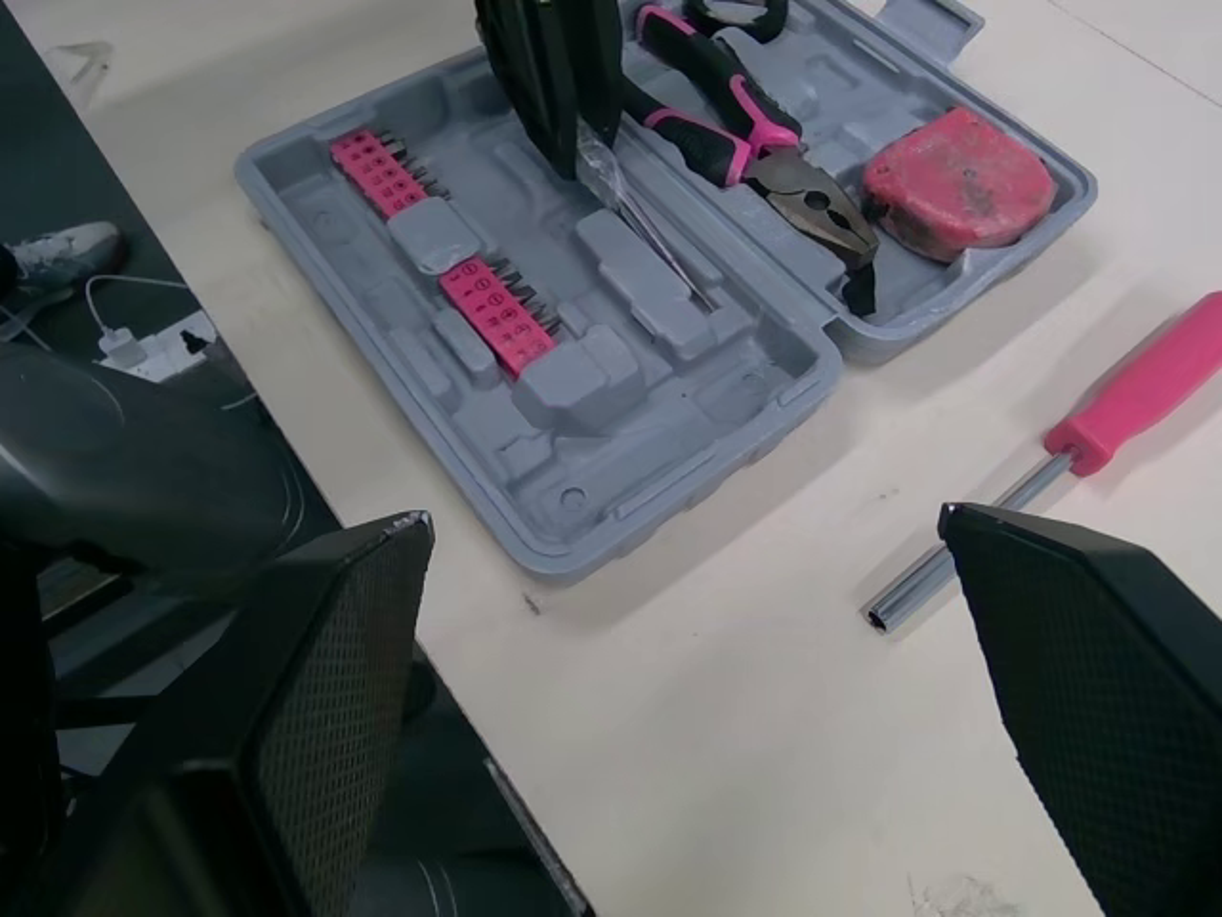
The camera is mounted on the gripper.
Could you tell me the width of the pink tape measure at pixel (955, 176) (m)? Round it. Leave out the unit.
0.06

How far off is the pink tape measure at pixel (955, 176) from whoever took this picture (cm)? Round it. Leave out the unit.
27

